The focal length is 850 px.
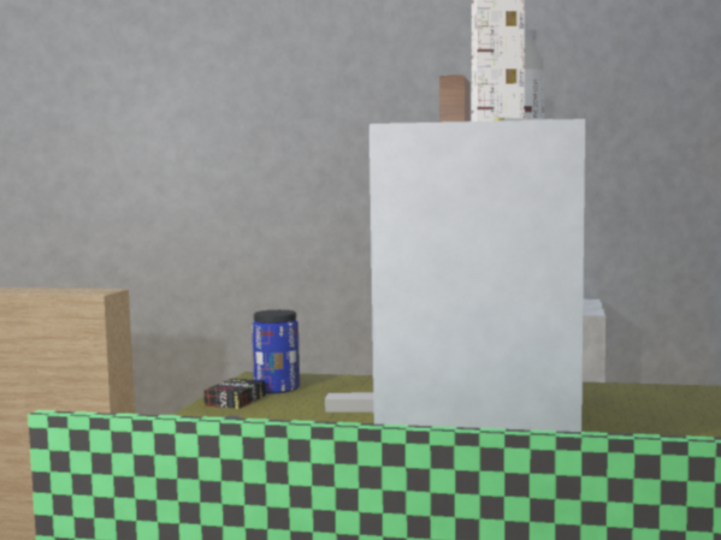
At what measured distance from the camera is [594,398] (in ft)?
4.802

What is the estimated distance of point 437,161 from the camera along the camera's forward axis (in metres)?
1.136

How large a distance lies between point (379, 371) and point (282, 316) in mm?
402

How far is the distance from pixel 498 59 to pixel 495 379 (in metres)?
0.446

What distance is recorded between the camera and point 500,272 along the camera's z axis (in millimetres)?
1134

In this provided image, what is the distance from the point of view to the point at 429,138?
1135mm

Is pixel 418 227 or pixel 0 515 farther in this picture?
pixel 0 515

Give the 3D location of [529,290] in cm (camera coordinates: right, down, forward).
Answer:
(22.7, 2.8, 112.8)

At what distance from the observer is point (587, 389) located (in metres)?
1.533

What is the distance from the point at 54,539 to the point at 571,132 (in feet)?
2.747

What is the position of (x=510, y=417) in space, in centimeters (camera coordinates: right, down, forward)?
(20.7, 20.3, 115.0)

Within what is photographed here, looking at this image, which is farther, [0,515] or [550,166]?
[0,515]

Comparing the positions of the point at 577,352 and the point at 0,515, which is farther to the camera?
the point at 0,515

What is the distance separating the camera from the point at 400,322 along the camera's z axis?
116.9cm

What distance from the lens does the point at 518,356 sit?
3.740 feet

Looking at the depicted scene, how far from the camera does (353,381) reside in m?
1.636

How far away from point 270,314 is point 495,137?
611mm
